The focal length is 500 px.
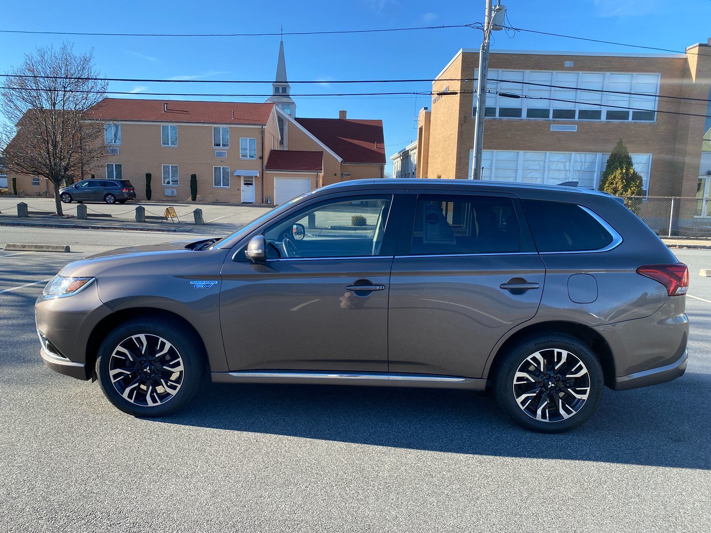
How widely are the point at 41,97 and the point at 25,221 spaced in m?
5.74

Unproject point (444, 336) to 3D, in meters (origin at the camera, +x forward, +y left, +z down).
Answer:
(3.74, -0.66, 0.53)

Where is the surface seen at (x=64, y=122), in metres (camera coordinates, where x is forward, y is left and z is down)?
(23.48, 13.67, -6.75)

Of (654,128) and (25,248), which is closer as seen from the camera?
(25,248)

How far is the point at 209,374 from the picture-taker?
4.06m

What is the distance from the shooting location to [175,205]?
3706 cm

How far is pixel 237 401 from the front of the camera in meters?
4.35

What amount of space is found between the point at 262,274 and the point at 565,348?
2.34 metres

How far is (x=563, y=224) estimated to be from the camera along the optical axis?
3.90 metres

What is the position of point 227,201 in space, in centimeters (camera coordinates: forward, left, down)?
(4072, 1039, -526)

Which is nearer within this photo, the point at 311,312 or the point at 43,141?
the point at 311,312

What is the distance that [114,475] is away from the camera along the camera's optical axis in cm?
315

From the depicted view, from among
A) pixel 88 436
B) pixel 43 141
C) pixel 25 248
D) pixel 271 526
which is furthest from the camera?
pixel 43 141

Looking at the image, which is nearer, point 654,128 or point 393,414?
point 393,414

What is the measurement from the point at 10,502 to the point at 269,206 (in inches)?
1477

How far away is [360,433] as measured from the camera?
12.4 ft

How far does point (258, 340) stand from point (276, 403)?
0.83 m

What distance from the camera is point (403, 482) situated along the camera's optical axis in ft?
10.3

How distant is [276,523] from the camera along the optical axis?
2.73 metres

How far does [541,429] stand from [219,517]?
2.44 meters

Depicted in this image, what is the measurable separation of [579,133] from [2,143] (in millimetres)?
27546

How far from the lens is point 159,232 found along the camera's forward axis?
21.4 metres

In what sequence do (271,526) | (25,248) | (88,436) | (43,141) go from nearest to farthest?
(271,526) < (88,436) < (25,248) < (43,141)
